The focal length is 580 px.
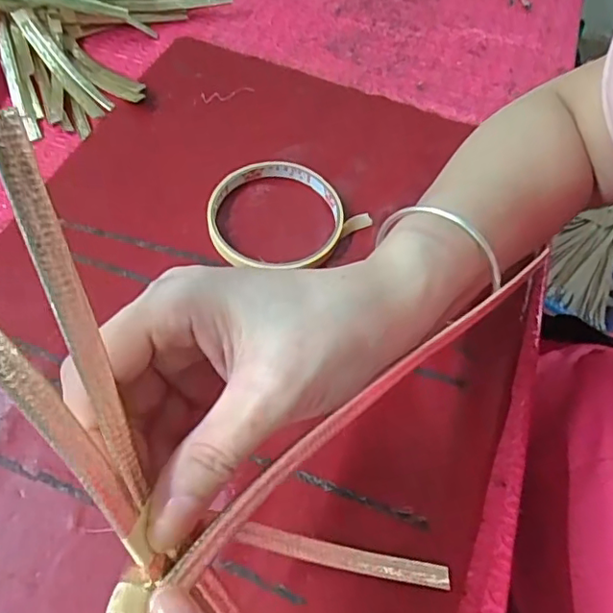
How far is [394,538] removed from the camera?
0.271m

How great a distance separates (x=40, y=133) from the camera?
1.391 ft

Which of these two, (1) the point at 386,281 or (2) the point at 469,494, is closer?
(1) the point at 386,281

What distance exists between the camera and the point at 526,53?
49.5cm

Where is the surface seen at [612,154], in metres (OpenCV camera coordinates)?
(0.154, -0.077, 0.292)

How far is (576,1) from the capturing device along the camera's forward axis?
1.760ft

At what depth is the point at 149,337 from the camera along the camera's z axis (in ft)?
0.554

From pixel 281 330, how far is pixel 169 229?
0.209m

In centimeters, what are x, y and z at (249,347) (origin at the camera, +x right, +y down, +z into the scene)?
(-1.7, 1.2, 17.3)

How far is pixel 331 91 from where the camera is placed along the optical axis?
1.445ft

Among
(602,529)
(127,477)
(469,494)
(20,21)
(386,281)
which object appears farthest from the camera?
(20,21)

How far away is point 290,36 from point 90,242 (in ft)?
0.877

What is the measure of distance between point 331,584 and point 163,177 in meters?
0.260

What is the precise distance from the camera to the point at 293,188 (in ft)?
1.256

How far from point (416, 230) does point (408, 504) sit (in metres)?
0.138

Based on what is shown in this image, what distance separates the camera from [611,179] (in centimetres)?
30.3

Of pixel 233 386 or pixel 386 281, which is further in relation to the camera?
pixel 386 281

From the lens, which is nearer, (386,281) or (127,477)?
(127,477)

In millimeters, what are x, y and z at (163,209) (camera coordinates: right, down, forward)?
(-90, -61, 365)

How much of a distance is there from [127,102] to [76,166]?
6.5cm

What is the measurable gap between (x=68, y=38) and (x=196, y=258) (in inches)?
10.25

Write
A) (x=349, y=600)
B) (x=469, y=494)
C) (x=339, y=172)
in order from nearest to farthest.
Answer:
(x=349, y=600), (x=469, y=494), (x=339, y=172)

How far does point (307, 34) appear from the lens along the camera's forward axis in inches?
19.56
